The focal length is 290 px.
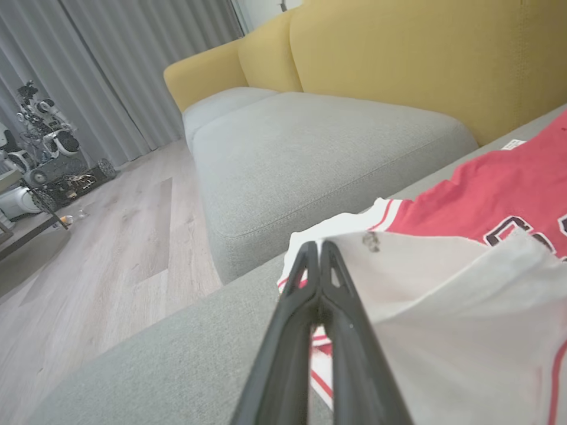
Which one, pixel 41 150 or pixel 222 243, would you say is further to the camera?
pixel 41 150

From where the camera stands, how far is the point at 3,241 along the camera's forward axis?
2.400m

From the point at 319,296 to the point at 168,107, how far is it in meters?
3.604

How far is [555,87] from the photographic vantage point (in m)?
0.474

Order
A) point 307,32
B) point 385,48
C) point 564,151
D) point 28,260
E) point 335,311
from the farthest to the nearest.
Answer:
point 28,260, point 307,32, point 385,48, point 564,151, point 335,311

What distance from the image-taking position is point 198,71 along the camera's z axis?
95.11 inches

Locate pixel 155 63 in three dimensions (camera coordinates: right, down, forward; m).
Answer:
(-1.275, -1.500, 3.086)

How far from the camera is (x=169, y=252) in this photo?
1251 mm

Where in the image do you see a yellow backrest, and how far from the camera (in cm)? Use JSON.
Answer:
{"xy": [442, 53], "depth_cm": 57.1}

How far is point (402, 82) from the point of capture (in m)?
0.722

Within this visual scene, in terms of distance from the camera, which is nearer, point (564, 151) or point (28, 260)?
point (564, 151)

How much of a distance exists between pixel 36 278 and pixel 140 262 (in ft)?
2.272

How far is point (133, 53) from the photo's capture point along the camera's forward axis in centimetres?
300.2

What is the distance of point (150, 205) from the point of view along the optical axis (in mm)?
1854

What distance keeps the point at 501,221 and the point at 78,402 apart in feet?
1.340

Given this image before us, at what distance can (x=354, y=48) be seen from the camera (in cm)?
85.9

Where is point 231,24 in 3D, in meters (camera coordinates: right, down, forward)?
(-0.536, -1.961, 3.126)

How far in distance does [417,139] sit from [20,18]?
366.3cm
